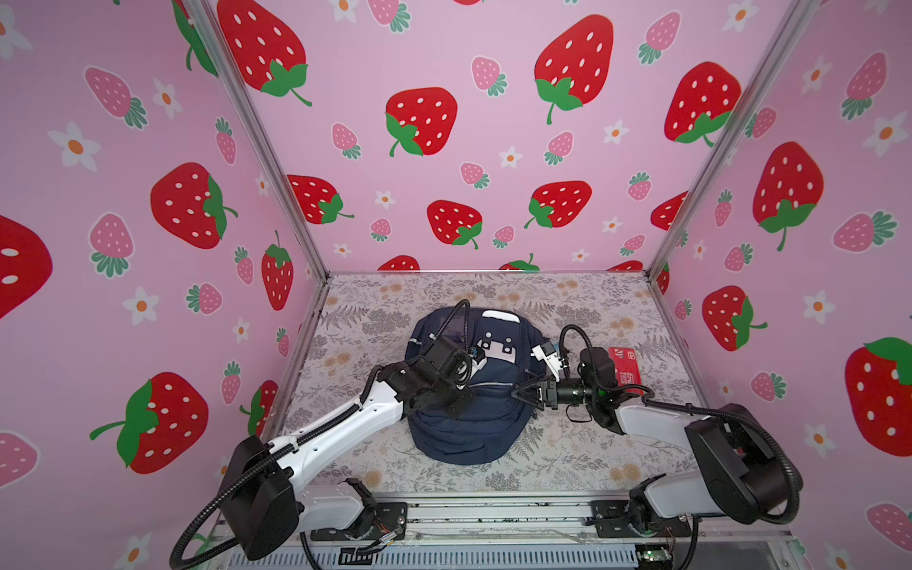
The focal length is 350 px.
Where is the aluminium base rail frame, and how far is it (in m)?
(539, 533), 0.744 m
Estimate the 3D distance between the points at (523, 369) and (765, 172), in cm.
73.0
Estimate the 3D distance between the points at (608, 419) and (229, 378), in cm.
83.3
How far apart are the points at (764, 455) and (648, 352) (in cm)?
60.0
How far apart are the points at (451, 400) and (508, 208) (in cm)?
65.0
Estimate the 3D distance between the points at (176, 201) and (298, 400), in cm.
54.5
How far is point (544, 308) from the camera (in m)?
1.15
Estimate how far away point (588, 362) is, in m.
0.70
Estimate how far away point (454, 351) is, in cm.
62.5
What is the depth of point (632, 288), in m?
1.20
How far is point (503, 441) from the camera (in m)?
0.81
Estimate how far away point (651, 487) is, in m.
0.64
